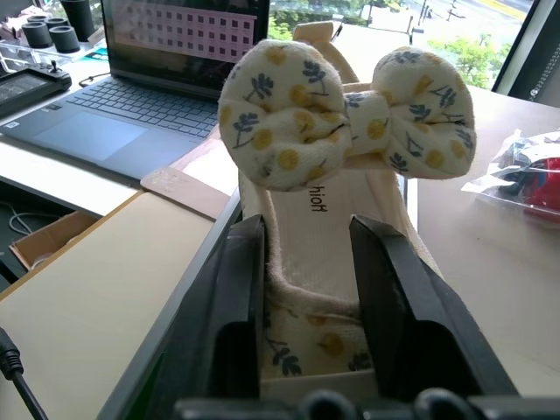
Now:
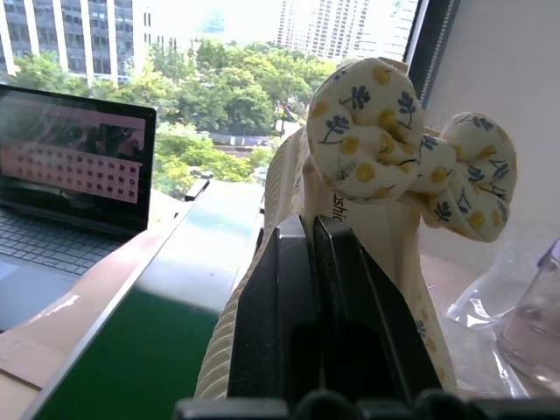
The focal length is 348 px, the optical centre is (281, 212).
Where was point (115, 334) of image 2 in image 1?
hidden
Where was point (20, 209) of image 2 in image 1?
[135, 80]
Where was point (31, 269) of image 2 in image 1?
[159, 131]
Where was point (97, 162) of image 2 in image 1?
[208, 19]
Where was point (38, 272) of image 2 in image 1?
[165, 133]
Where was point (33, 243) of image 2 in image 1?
[155, 109]
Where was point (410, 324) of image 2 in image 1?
on the gripper
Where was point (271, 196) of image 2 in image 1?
moved
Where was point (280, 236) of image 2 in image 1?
on the gripper
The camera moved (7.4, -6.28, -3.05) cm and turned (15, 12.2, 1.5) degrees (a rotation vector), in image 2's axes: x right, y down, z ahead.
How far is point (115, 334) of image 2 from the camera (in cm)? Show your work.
In image 1: hidden, so can't triangulate
Depth by eye ≈ 21.9 cm
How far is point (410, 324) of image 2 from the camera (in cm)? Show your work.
In image 1: it moves with the camera, so can't triangulate
Depth by eye ≈ 6.3 cm
